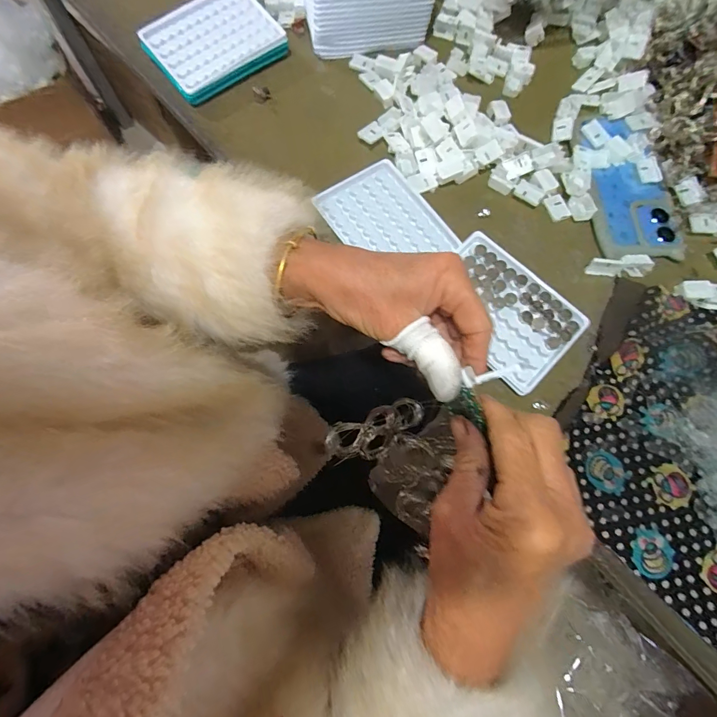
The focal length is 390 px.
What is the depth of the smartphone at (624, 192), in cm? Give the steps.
Edges: (617, 119), (620, 258)
True size across the line of sight ≈ 14.1 cm
Size in the image = √((620 − 617)² + (258 − 119)²) = 139 px
Distance = focal length × true size ÷ size in the image = 390 × 14.1 ÷ 139 = 39.6 cm
